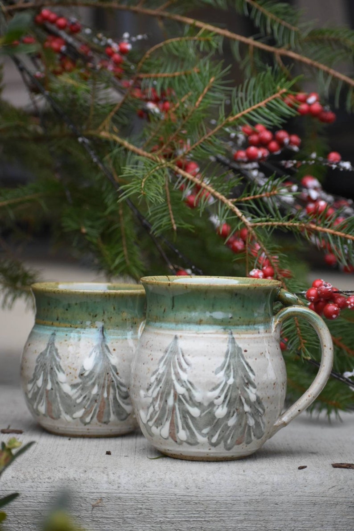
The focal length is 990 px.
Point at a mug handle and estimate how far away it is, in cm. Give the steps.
Pixel: (324, 357)
Edges: (295, 295), (305, 408)
Span in the image = √((305 - 295)² + (408 - 295)²) = 113 px
Actual span ≈ 6.6 cm
Depth = focal length × actual span / span in the image = 990 × 6.6 / 113 = 57.8 cm
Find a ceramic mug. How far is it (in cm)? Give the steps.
Pixel: (216, 365)
Edges: (176, 456), (254, 279)
Span in the image = √((254 - 176)² + (456 - 279)²) = 193 px
Actual span ≈ 11.0 cm
Depth = focal length × actual span / span in the image = 990 × 11.0 / 193 = 56.4 cm
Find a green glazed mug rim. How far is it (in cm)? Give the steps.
Pixel: (209, 282)
Edges: (140, 280), (281, 284)
Span in the image = √((281 - 140)² + (284 - 280)²) = 141 px
Actual span ≈ 8.3 cm
Depth = focal length × actual span / span in the image = 990 × 8.3 / 141 = 58.3 cm
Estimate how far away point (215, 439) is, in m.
0.561
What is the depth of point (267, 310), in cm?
57.9
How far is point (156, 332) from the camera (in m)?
0.577
